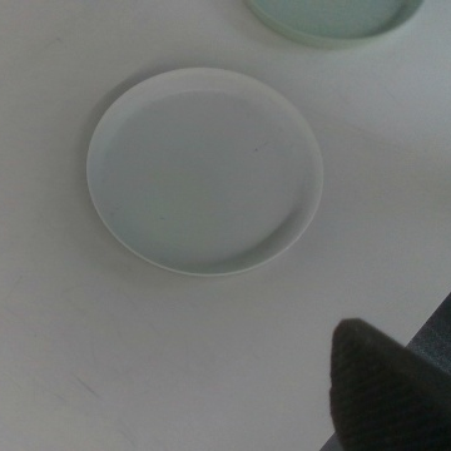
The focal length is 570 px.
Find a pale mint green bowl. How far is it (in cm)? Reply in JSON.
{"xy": [328, 24], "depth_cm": 55.7}
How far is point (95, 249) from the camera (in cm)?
44.8
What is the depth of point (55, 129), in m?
0.497
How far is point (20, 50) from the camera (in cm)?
53.5
